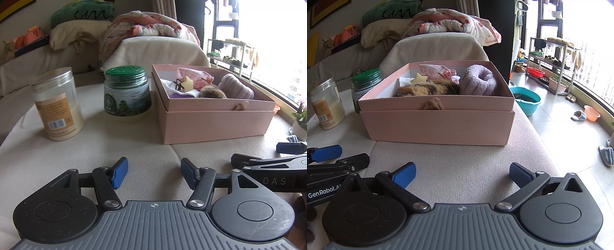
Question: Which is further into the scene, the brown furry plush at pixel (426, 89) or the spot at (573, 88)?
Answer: The spot at (573, 88)

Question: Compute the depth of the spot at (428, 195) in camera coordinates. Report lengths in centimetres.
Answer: 12.9 cm

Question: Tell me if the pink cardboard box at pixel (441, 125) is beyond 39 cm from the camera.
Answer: No

